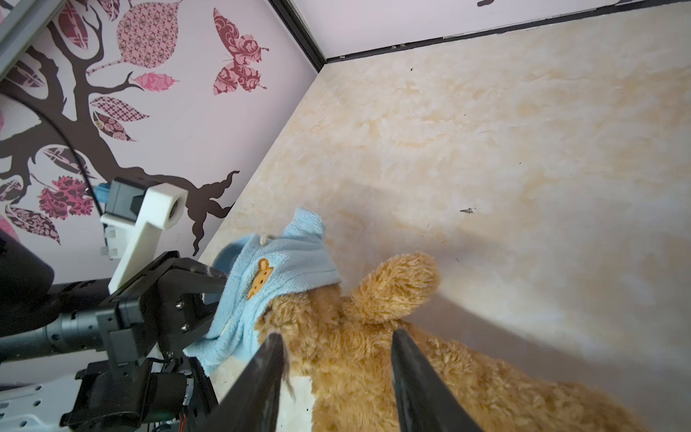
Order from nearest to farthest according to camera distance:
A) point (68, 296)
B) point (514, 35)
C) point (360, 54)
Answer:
point (68, 296), point (514, 35), point (360, 54)

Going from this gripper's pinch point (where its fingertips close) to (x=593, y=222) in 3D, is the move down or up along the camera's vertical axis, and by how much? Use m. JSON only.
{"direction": "up", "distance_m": 0.035}

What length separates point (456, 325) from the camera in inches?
9.83

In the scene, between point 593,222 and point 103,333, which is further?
point 593,222

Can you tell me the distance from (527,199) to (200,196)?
0.695 m

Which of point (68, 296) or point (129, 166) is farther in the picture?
point (129, 166)

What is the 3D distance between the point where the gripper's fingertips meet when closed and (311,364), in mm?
119

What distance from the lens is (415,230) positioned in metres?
0.322

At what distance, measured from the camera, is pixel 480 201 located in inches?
11.49

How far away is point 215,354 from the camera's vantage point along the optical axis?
0.221 meters

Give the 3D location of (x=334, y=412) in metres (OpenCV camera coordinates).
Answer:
(0.000, 0.148, 0.185)

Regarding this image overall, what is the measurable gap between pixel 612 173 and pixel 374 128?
31.9 cm

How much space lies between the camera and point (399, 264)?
20.5 centimetres

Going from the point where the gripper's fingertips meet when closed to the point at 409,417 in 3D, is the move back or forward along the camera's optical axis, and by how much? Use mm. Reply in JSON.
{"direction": "back", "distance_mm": 18}

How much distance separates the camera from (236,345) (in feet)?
0.737

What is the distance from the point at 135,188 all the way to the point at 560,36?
524 mm

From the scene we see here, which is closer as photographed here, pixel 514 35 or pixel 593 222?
pixel 593 222

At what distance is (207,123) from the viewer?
0.623 metres

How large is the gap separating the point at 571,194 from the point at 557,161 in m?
0.040

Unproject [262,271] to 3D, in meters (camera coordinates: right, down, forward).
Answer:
(-0.067, 0.058, 0.223)

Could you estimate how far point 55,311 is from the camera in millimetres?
201

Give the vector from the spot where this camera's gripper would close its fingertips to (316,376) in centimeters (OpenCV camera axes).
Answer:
(-1.4, 7.8, 9.9)

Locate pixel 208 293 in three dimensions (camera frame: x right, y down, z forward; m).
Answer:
(-0.118, 0.077, 0.226)

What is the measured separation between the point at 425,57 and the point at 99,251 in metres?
0.803

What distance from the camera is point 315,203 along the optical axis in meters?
0.462

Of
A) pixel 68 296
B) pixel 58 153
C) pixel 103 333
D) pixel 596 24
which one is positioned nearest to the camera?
pixel 103 333

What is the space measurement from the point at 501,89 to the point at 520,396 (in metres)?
0.350
